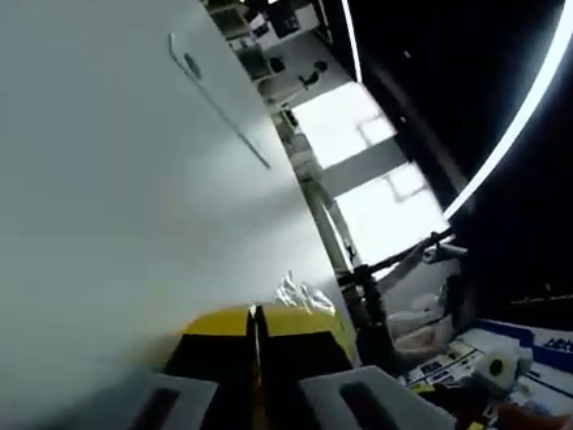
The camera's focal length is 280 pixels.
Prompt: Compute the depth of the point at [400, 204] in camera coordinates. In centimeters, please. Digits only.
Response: 472.6

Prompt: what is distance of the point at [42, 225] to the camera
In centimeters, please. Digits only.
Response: 5.9

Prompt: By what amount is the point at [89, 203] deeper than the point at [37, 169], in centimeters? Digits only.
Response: 2.2

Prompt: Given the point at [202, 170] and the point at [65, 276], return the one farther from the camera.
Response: point at [202, 170]

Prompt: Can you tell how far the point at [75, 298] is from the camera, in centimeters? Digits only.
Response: 6.3

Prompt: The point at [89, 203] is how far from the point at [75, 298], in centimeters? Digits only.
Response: 3.8

